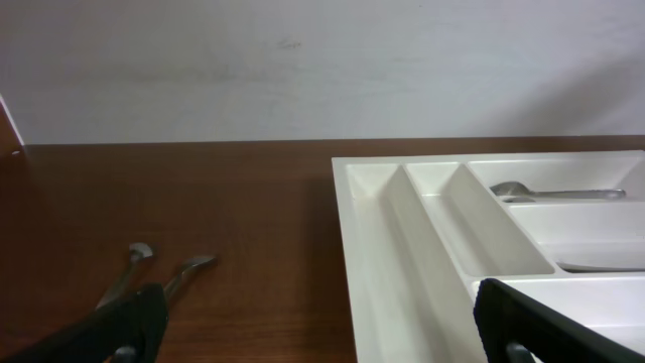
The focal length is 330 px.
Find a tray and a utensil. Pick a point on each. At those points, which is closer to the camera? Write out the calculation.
Tray: pixel (435, 235), depth ≈ 31.0 cm
Utensil: pixel (142, 251), depth ≈ 35.3 cm
Comparison: 31.0 < 35.3
Closer to the camera: tray
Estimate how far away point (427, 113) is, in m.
0.601
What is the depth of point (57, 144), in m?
0.611
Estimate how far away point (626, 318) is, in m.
0.275
